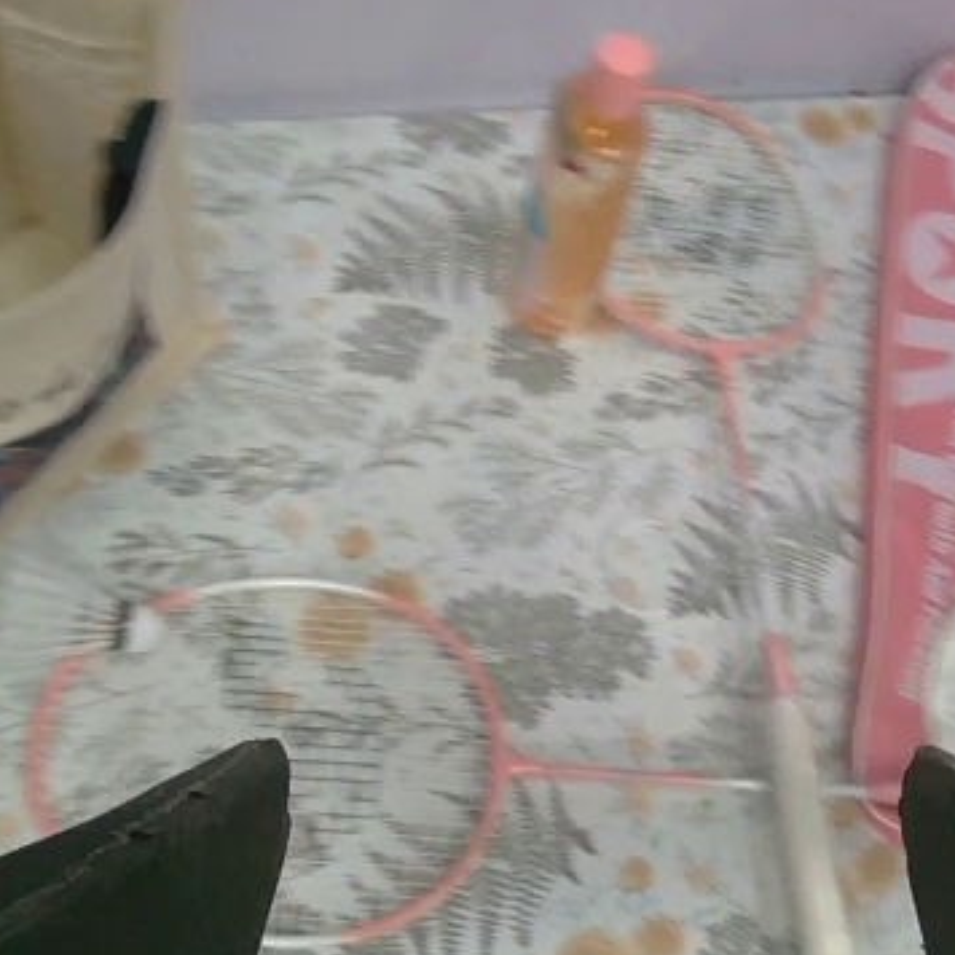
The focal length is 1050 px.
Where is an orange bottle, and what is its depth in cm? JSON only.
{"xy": [594, 135], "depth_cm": 55.0}
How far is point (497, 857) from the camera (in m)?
0.57
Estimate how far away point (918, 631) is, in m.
0.67
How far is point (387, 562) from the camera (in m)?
0.62
